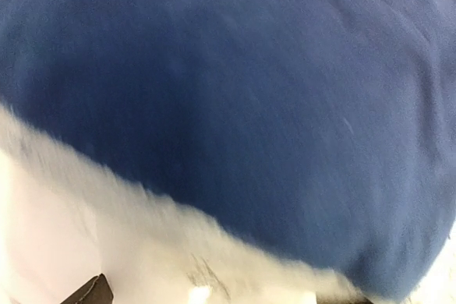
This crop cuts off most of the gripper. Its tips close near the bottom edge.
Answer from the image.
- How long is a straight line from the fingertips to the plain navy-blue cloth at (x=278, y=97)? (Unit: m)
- 0.077 m
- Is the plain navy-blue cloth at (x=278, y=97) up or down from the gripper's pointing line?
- up
